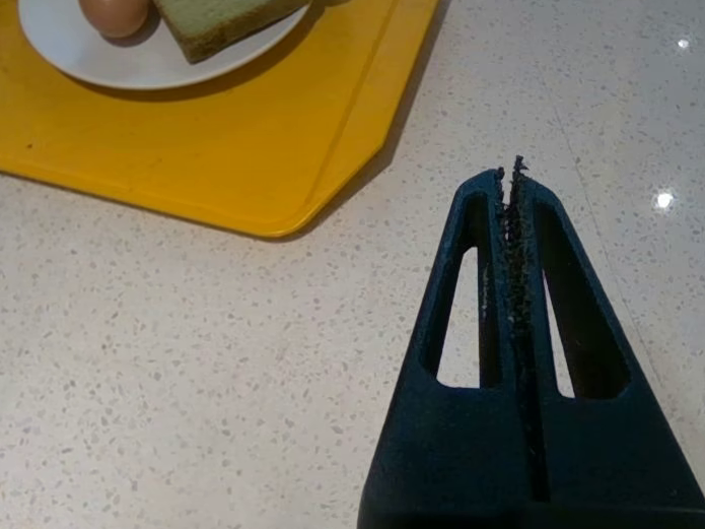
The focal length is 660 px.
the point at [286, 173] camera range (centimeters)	41.4
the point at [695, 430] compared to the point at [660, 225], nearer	point at [695, 430]
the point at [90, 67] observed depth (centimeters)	45.3
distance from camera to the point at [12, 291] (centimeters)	39.5
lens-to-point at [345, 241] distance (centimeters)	39.1
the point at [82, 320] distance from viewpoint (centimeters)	38.4
